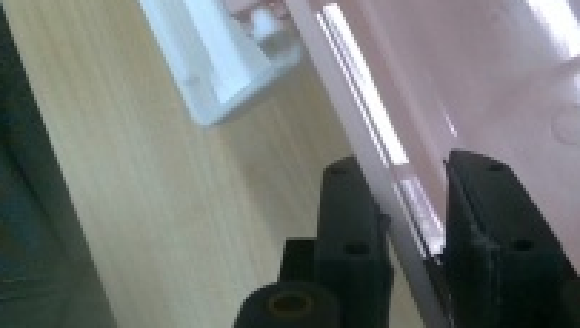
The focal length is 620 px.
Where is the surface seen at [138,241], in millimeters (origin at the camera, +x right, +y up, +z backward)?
(-55, -28, -236)

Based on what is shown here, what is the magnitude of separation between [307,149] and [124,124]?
0.071 metres

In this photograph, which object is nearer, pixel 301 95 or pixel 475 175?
pixel 475 175

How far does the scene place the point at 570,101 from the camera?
19.4cm

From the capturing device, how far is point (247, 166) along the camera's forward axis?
0.225 m

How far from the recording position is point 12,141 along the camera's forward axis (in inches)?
13.14

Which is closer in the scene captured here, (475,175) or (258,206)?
(475,175)

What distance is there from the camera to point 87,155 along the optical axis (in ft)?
0.794

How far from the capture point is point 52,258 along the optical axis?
1.142ft

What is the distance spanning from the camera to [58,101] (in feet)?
0.806

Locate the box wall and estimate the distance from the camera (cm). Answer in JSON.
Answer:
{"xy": [401, 203], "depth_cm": 9.2}

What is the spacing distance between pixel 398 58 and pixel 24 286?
241 mm

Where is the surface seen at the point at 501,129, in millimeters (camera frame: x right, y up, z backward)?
(70, 11, -200)

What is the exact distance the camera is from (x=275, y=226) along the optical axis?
8.72 inches

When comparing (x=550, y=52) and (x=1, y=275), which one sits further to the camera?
(x=1, y=275)

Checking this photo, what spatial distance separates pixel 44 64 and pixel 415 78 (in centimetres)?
14.2

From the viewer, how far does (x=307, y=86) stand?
218 millimetres
